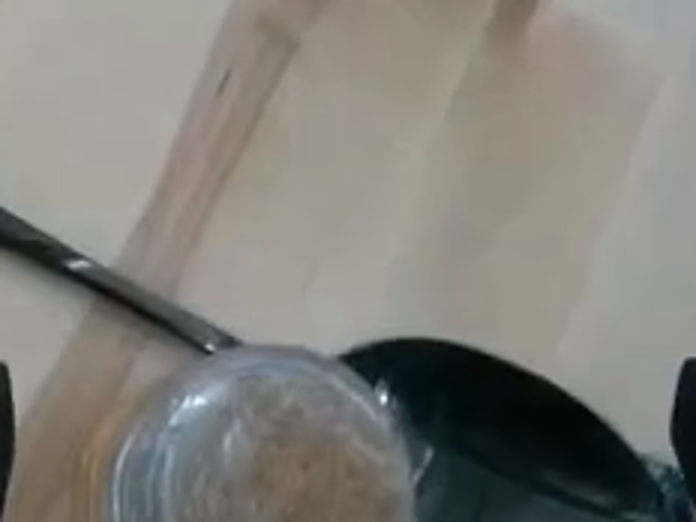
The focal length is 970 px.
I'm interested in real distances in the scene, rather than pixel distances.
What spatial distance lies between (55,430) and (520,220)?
10.5 centimetres

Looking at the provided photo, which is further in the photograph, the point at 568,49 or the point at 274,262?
the point at 568,49

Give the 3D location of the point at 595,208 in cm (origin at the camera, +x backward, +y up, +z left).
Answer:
(-21.8, 1.2, -5.4)

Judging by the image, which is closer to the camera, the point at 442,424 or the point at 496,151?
the point at 442,424

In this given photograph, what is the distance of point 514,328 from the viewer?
203 millimetres

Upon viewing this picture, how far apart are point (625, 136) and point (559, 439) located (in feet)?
0.263

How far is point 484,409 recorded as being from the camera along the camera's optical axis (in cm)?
17.8

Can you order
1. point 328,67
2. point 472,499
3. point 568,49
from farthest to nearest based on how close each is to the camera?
point 568,49, point 328,67, point 472,499

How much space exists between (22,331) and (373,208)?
0.073 metres

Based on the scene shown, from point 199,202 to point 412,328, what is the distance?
0.160 ft

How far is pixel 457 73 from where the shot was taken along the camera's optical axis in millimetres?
212

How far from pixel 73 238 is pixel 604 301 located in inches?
4.43

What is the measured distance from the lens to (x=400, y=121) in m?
0.204

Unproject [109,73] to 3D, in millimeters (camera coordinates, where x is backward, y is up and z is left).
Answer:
(-181, 36, 46)

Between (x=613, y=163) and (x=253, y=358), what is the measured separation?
0.127m

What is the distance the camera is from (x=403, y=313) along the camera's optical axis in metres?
0.194

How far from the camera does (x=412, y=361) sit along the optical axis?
18.1 centimetres

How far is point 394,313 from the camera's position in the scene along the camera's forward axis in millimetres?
193

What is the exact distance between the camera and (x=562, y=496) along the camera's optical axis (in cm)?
17.6

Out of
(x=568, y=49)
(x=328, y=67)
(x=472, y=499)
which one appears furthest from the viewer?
(x=568, y=49)

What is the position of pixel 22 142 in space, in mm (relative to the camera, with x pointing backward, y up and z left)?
(-171, 22, 59)

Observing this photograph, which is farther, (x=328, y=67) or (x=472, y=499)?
(x=328, y=67)

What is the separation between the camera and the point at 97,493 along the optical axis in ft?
0.537
